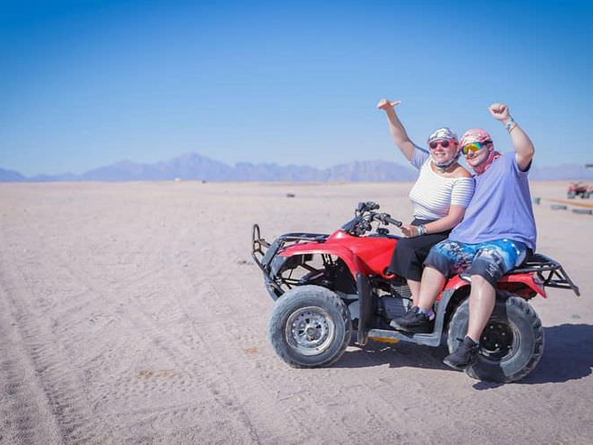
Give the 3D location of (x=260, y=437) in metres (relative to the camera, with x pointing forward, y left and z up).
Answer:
(3.87, 0.26, -1.55)

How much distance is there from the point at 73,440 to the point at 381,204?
25880 mm

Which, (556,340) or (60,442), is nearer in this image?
(60,442)

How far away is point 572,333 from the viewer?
21.5ft

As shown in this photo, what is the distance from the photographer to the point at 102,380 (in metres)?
4.83

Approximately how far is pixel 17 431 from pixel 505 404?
3.82 metres

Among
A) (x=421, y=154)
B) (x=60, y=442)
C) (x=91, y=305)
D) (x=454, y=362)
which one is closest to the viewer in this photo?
(x=60, y=442)

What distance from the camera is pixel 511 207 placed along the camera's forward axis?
478 cm

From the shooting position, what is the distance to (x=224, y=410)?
4260 millimetres

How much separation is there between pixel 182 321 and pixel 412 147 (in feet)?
11.6

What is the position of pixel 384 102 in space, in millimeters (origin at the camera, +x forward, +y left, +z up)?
(5678, -938, 1273)

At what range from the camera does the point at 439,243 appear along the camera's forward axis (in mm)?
4982

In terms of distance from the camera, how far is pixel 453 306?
5159mm

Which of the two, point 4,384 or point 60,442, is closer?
point 60,442

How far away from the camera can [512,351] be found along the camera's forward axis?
489 centimetres

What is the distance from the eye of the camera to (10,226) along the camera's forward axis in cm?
1658

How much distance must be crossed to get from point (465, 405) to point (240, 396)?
1.89 m

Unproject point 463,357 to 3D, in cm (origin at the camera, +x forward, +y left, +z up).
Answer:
(457, -144, -116)

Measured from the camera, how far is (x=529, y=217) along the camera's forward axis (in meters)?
4.83

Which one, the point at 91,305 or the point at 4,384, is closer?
the point at 4,384

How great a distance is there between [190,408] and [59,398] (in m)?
1.13

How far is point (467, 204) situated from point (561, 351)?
7.40 ft

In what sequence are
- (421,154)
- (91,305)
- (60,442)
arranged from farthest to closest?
(91,305) → (421,154) → (60,442)
